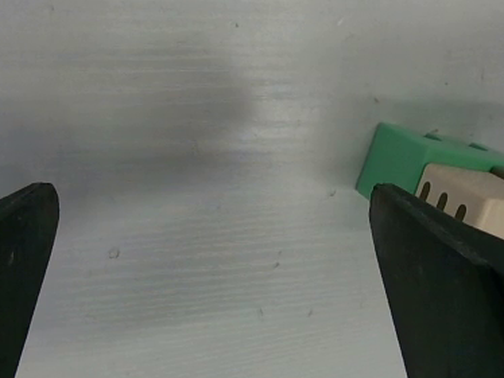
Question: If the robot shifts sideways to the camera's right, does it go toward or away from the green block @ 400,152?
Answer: toward

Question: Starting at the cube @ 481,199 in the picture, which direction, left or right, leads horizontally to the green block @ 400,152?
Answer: left

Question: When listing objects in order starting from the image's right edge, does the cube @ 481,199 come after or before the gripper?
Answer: before

